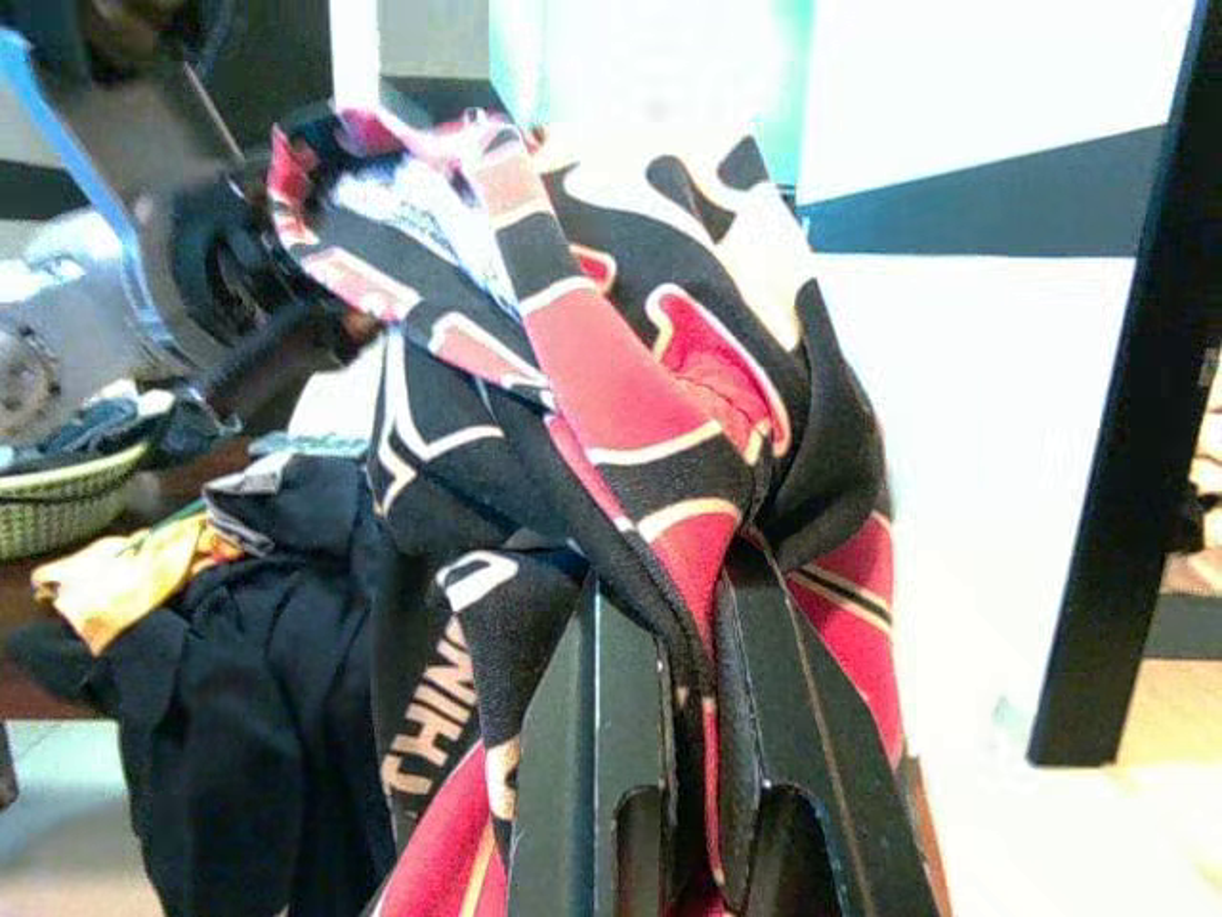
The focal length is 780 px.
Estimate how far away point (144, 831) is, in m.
0.55
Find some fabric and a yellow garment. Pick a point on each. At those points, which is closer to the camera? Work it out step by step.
Fabric: at (642, 405), depth ≈ 8.9 cm
Yellow garment: at (104, 587), depth ≈ 60.4 cm
Compare the depths: 8.9 < 60.4
Answer: fabric
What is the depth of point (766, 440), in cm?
9.8
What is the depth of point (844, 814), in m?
0.06
